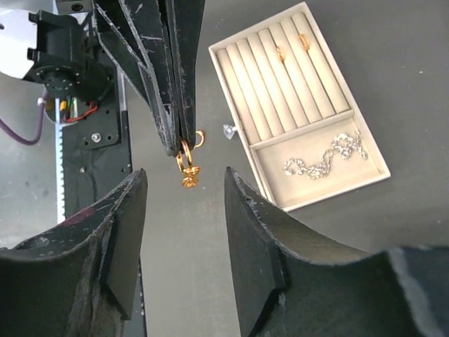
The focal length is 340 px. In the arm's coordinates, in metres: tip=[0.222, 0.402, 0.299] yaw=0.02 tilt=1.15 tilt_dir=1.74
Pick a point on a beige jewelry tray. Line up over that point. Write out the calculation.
Beige jewelry tray: at (291, 102)
Where the gripper would land: (187, 178)
Gap right in the image ≈ 0.042 m
Gap up in the image ≈ 0.118 m
Image right, in the arm's axes = (cos(yaw), sin(yaw)) = (cos(0.02), sin(0.02)) = (1.000, 0.020)
Image up, in the arm's axes = (-sin(yaw), cos(yaw)) = (-0.020, 1.000)
Move = gap right × image right + gap up × image up = 0.042 × (1.000, 0.020) + 0.118 × (-0.020, 1.000) = (0.040, 0.119) m
New position = tip + move = (0.222, 0.402) + (0.040, 0.119) = (0.262, 0.521) m
Length of the move = √(0.040² + 0.119²) = 0.126 m
Lined up before the move (within 0.02 m)? 0.126 ≥ 0.02, so no
